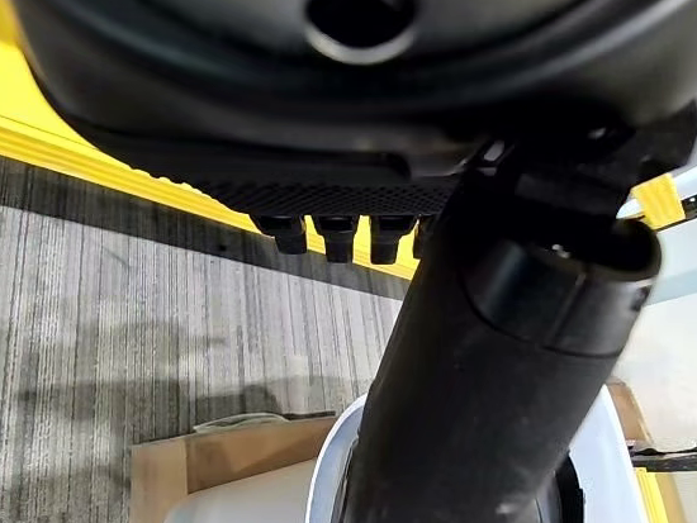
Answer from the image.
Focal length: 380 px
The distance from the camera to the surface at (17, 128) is 35 cm.
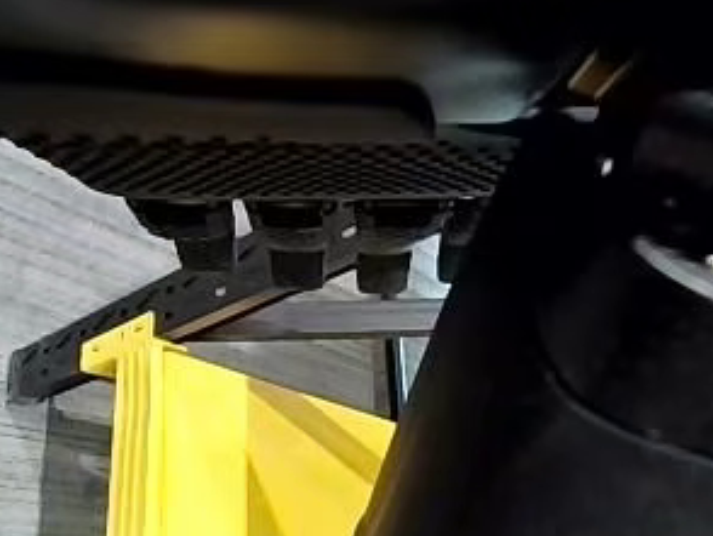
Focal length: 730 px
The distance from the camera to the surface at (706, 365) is 7 cm.
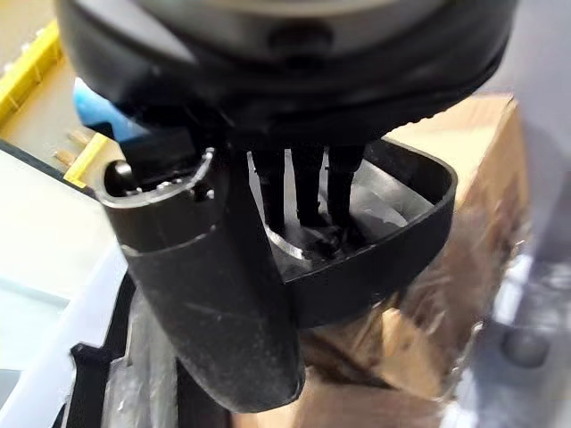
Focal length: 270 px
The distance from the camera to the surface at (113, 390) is 18 cm.
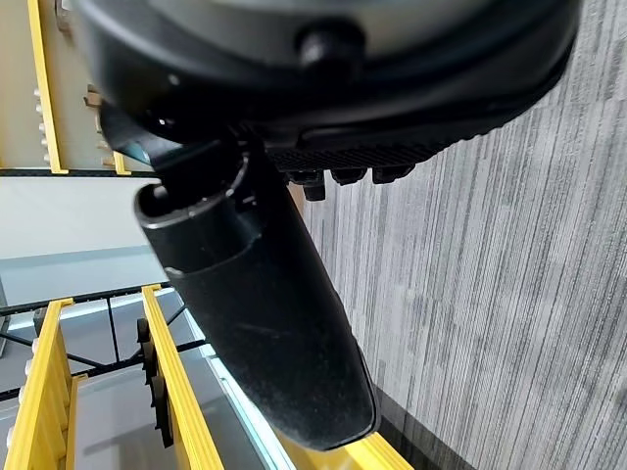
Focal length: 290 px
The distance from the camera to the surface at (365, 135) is 6 cm.
